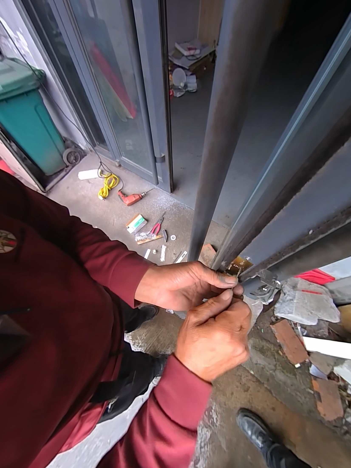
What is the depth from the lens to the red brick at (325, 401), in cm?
86.6
